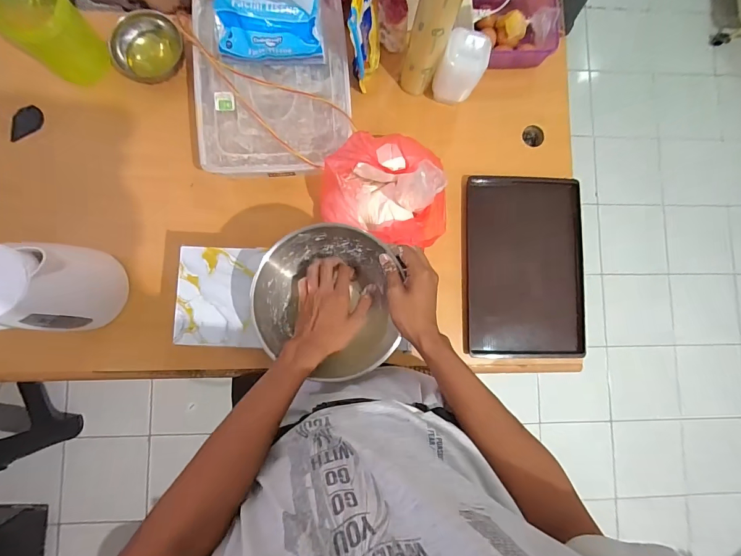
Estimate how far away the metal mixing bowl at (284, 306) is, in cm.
56.3
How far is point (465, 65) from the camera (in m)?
0.678
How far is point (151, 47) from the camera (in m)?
0.690
